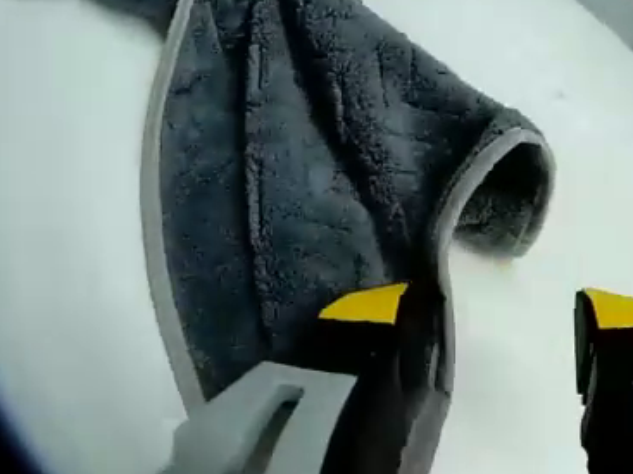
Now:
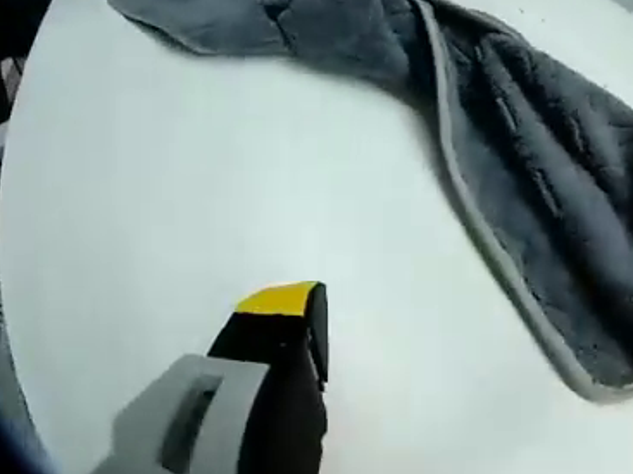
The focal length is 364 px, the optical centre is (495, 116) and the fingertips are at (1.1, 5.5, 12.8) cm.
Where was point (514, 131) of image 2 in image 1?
[253, 95]
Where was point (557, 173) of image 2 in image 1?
[294, 172]
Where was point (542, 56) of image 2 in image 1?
out of view
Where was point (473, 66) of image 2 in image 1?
[249, 1]
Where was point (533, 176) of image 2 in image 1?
[247, 168]
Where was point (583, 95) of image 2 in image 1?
[371, 50]
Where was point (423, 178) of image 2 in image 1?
[132, 141]
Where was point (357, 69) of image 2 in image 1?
[134, 4]
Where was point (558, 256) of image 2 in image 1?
[246, 300]
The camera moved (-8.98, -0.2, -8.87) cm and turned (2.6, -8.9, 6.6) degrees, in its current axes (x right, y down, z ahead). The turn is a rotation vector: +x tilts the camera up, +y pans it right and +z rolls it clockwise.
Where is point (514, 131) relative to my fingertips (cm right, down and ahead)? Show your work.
Match in image 1: (253, 95)
Lens distortion: too large to triangulate
Depth ≈ 22.5 cm
Right of the camera = (x − centre x) × depth ÷ focal length = (514 − 495) × 22.5 ÷ 364 = 1.2 cm
Down from the camera = (y − centre y) × depth ÷ focal length = (131 − 116) × 22.5 ÷ 364 = 0.9 cm
Offset = (right, down, depth) − fingertips = (1.2, 0.9, 22.5) − (1.1, 5.5, 12.8) = (0.1, -4.6, 9.7) cm
Between the fingers? no
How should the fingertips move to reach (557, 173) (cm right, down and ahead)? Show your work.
Match in image 1: (294, 172)
Lens distortion: too large to triangulate
Depth ≈ 20.8 cm
Right of the camera = (x − centre x) × depth ÷ focal length = (557 − 495) × 20.8 ÷ 364 = 3.5 cm
Down from the camera = (y − centre y) × depth ÷ focal length = (173 − 116) × 20.8 ÷ 364 = 3.3 cm
Offset = (right, down, depth) − fingertips = (3.5, 3.3, 20.8) − (1.1, 5.5, 12.8) = (2.4, -2.2, 8.0) cm
Between the fingers? no
